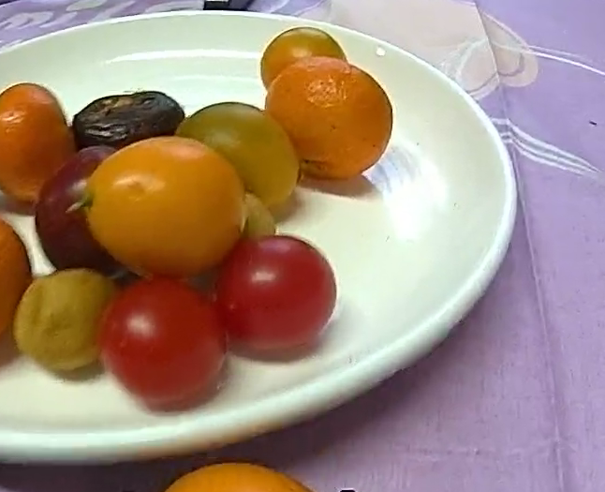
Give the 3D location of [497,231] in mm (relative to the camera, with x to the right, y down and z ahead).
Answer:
(53, -5, 152)

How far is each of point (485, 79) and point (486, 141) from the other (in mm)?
99

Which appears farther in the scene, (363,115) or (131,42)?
(131,42)

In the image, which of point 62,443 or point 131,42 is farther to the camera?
point 131,42

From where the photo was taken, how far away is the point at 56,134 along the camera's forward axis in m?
0.183

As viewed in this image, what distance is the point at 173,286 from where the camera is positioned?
0.127 metres

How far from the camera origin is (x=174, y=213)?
12.5 centimetres

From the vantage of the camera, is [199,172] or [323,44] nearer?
[199,172]

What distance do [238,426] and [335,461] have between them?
40 millimetres

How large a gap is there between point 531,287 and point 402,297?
0.048 meters

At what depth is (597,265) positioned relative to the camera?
18.2 centimetres

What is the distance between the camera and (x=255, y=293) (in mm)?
134

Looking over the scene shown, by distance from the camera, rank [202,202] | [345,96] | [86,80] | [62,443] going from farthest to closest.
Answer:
[86,80], [345,96], [202,202], [62,443]

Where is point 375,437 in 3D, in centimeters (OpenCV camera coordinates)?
(1.9, 4.7, 13.7)

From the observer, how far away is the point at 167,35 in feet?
0.925

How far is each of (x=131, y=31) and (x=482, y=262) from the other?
225mm

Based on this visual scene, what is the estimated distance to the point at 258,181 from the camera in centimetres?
17.6

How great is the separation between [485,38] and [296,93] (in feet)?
0.588

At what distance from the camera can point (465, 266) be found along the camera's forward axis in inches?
5.77

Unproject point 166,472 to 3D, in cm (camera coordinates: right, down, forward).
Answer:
(-3.2, 5.3, 12.7)

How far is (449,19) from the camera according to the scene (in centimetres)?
34.0

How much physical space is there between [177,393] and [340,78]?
0.121 meters

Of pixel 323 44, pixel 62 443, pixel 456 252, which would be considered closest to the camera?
pixel 62 443
